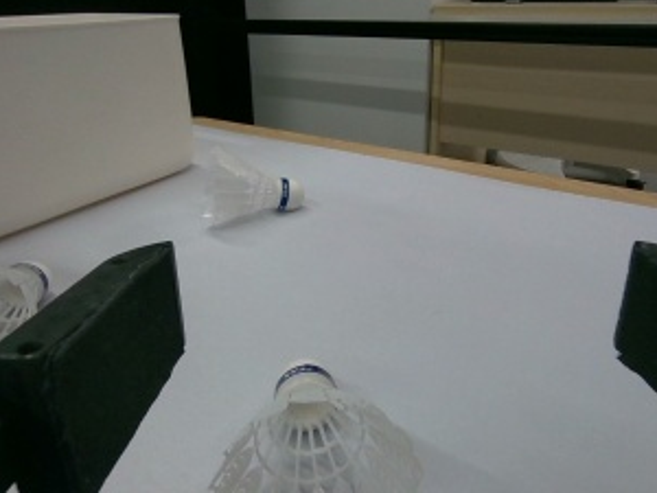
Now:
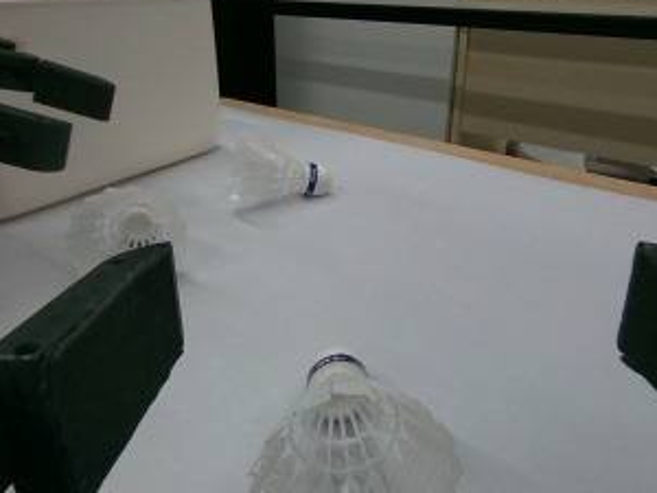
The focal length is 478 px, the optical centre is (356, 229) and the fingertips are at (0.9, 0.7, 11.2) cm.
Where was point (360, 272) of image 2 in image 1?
[332, 284]
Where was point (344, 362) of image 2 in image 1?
[311, 373]
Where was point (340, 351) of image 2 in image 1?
[307, 362]
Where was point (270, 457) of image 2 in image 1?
[234, 470]
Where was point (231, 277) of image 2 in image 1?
[202, 294]
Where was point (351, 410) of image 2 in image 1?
[319, 420]
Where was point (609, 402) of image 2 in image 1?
[591, 403]
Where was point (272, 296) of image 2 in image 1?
[243, 312]
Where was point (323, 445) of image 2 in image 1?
[291, 456]
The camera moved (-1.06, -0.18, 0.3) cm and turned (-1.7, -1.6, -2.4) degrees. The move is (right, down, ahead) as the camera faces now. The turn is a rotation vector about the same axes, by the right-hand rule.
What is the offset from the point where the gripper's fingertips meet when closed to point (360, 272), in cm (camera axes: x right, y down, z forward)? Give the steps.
In image 1: (332, 284)
Lens distortion: small
Without the rotation = (332, 284) rotated by (1.7, 1.6, 2.4) degrees = (343, 269)
Disparity in x = 343 - 360 = -17 px
Pixels from centre = 343 - 356 = -13 px
Depth = (focal length × move right - pixels from centre × move ahead) / disparity = (478 × (-1.06) - (-13) × 0.3) / (-17) = (-506.68 - (-3.9)) / (-17) = -502.78 / (-17) = 29.6 cm
Right of the camera = (x - centre x) × depth / focal length = (360 - 356) × 29.6 / 478 = 0.2 cm
Down from the camera = (y - centre y) × depth / focal length = (272 - 229) × 29.6 / 478 = 2.7 cm
From the fingertips = (right, down, depth) - fingertips = (0.2, 2.7, 29.6) - (0.9, 0.7, 11.2) = (-0.7, 2.0, 18.4) cm
Between the fingers? no
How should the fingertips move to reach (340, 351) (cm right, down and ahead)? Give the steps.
In image 1: (307, 362)
Lens distortion: small
Without the rotation = (307, 362) rotated by (1.7, 1.6, 2.4) degrees = (316, 345)
Disparity in x = 316 - 340 = -24 px
Pixels from centre = 316 - 356 = -40 px
Depth = (focal length × move right - pixels from centre × move ahead) / disparity = (478 × (-1.06) - (-40) × 0.3) / (-24) = (-506.68 - (-12)) / (-24) = -494.68 / (-24) = 20.6 cm
Right of the camera = (x - centre x) × depth / focal length = (340 - 356) × 20.6 / 478 = -0.7 cm
Down from the camera = (y - centre y) × depth / focal length = (351 - 229) × 20.6 / 478 = 5.3 cm
From the fingertips = (right, down, depth) - fingertips = (-0.7, 5.3, 20.6) - (0.9, 0.7, 11.2) = (-1.6, 4.6, 9.4) cm
Between the fingers? no
